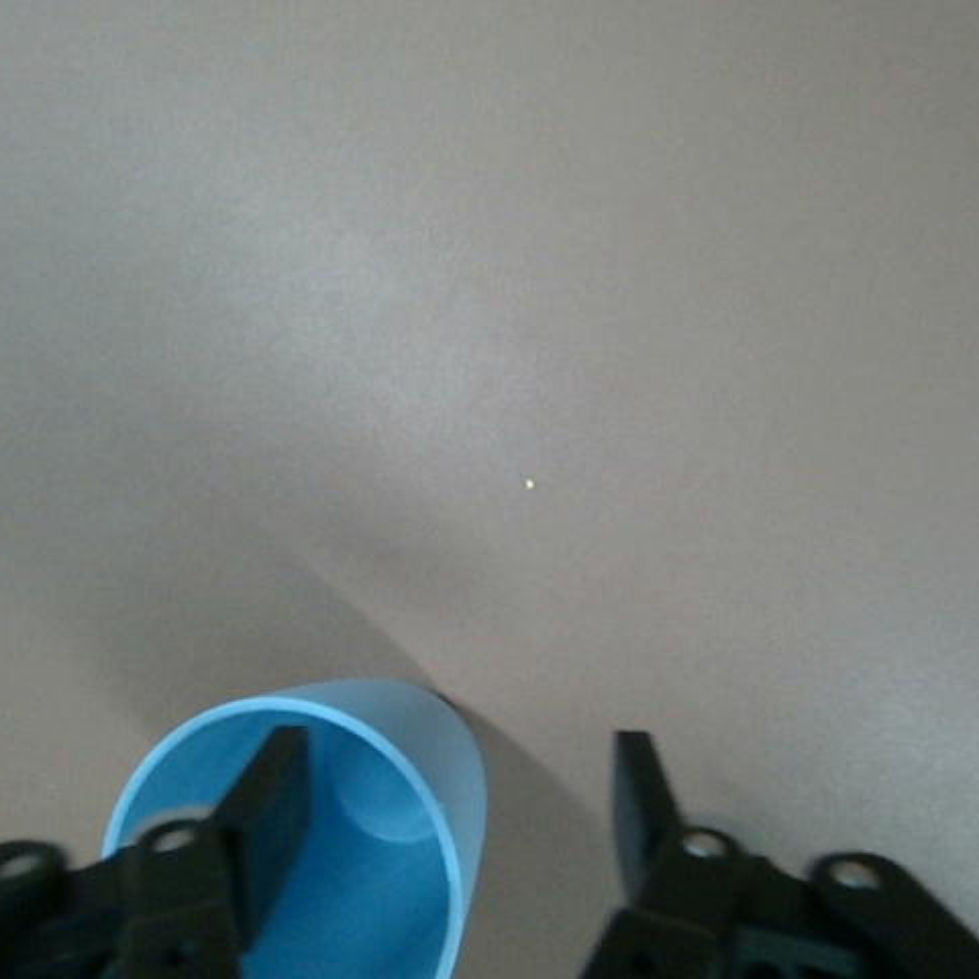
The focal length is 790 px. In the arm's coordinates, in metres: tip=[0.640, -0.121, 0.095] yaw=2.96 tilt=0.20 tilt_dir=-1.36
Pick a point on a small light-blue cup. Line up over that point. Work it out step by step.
Small light-blue cup: at (351, 867)
Going straight down, the gripper lands at: (505, 712)
Error right in the picture ≈ -0.048 m
Error up in the picture ≈ -0.047 m
Picture right, in the arm's axes = (cos(yaw), sin(yaw)) = (cos(2.96), sin(2.96)) = (-0.984, 0.181)
Picture up, in the arm's axes = (-sin(yaw), cos(yaw)) = (-0.181, -0.984)
Move = error right · picture right + error up · picture up = -0.048 · (-0.984, 0.181) + (-0.047) · (-0.181, -0.984) = (0.056, 0.038) m
Goal = tip + move = (0.640, -0.121) + (0.056, 0.038) = (0.696, -0.083) m
Length of the move = √(0.056² + 0.038²) = 0.068 m
Lined up before the move (within 0.02 m)? 0.068 ≥ 0.02, so no
